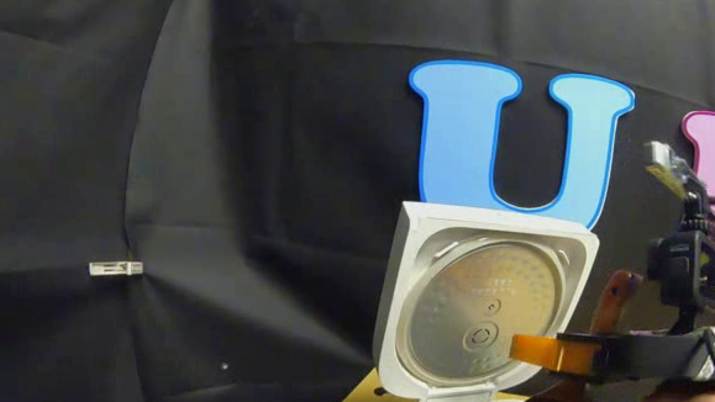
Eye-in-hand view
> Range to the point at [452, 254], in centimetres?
Estimated at 36.1 cm.
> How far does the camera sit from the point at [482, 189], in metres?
It's 0.571 m away.
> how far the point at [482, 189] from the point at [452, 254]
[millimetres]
Roughly 244 mm.
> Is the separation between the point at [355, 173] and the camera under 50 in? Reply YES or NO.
YES
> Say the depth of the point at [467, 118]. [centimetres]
Estimated at 56.5 cm.
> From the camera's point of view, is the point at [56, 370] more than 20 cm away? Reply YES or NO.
YES
